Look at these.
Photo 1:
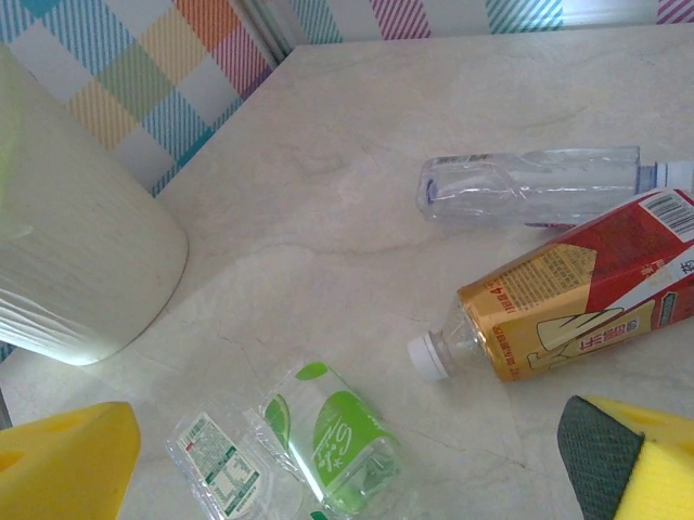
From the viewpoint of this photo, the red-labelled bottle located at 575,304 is 229 mm away.
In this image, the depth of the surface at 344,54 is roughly 668 mm.
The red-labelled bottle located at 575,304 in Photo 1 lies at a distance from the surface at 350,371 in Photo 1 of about 173 mm.
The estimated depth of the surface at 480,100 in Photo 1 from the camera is 456 mm.
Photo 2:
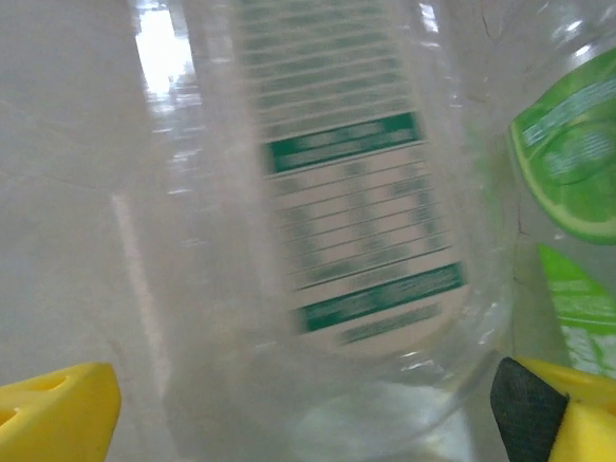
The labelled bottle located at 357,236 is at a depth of 128 mm.
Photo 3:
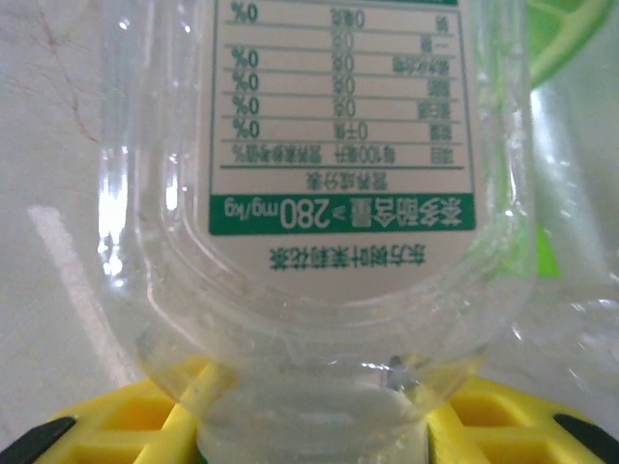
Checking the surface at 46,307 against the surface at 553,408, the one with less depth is the surface at 553,408.
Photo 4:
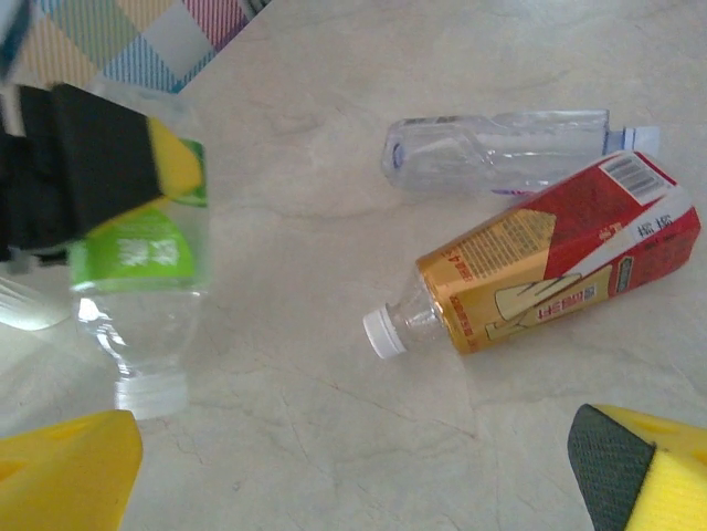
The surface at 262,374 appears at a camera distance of 331 mm.
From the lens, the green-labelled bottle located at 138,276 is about 180 mm away.
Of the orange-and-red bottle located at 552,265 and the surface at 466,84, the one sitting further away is the surface at 466,84.
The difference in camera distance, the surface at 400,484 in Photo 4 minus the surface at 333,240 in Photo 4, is -123 mm.
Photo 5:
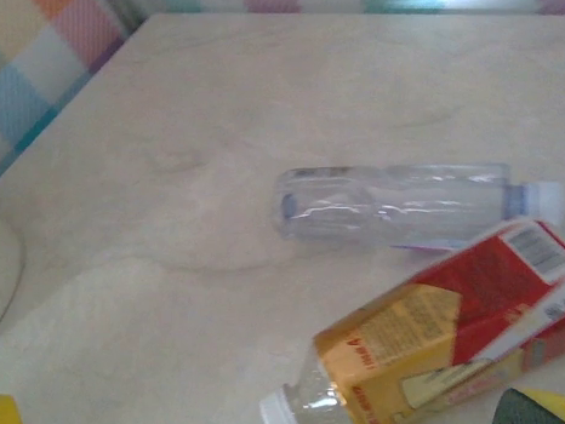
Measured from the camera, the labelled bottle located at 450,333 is 234 mm away.
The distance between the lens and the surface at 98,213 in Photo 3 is 111 mm.
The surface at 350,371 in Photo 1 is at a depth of 338 mm.
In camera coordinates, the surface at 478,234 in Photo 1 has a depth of 358 mm.
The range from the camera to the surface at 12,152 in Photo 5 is 702 mm.
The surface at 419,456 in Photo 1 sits 278 mm from the camera.
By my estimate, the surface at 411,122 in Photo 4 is 335 mm from the camera.
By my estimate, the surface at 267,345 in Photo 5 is 336 mm from the camera.
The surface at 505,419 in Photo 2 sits 90 mm from the camera.
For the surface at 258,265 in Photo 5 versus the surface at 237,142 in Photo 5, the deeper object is the surface at 237,142 in Photo 5.
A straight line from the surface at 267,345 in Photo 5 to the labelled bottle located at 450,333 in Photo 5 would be 142 mm long.
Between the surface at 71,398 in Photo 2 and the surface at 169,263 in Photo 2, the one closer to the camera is the surface at 71,398 in Photo 2.
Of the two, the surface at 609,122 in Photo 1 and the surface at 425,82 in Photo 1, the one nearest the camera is the surface at 609,122 in Photo 1.
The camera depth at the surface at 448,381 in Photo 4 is 273 mm.
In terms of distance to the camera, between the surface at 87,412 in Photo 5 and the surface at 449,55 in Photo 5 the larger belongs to the surface at 449,55 in Photo 5.
